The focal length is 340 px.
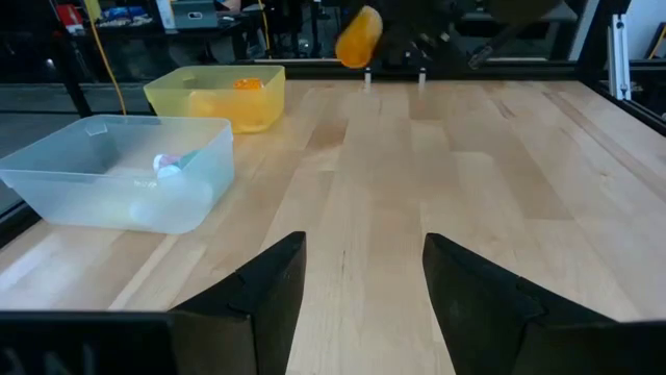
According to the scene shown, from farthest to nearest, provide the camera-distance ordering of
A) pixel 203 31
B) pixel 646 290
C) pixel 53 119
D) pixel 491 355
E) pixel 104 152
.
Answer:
1. pixel 53 119
2. pixel 203 31
3. pixel 104 152
4. pixel 646 290
5. pixel 491 355

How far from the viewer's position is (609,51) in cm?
58.8

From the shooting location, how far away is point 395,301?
0.817 ft

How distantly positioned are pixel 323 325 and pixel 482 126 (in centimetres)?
39.1

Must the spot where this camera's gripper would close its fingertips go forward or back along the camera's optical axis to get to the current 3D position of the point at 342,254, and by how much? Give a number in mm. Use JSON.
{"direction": "forward", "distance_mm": 181}

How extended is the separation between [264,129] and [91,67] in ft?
11.679

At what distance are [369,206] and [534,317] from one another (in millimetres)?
287

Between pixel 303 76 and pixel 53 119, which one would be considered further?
pixel 53 119

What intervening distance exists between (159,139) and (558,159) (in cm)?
48.4

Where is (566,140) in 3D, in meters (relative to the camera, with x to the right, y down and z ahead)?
(0.311, -0.069, 0.450)

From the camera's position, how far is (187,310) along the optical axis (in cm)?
6.0

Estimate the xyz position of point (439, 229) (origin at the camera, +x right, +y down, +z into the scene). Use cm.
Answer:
(9.6, 3.6, 31.2)

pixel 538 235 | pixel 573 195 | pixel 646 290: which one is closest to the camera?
pixel 646 290

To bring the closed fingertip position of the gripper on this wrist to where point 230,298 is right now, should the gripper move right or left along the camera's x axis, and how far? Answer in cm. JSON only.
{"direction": "left", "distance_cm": 3.0}

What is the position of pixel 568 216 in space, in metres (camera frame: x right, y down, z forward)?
(0.224, 0.024, 0.321)

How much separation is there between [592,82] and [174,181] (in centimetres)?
74.9

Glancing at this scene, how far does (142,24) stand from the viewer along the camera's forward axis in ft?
6.516

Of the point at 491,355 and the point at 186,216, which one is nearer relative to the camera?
the point at 491,355

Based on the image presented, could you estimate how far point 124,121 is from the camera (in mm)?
398

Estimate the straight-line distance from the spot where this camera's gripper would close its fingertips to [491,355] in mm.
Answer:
49

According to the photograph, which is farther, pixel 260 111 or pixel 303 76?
pixel 303 76

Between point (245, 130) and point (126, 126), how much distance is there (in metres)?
0.154

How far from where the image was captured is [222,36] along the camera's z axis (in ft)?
6.333

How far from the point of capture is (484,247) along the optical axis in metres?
0.291

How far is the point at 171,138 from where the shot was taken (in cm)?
39.8

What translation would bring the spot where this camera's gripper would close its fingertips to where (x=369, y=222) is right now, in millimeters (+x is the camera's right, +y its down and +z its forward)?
(22, 11, 215)

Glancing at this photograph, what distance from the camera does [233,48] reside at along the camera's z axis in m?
2.014
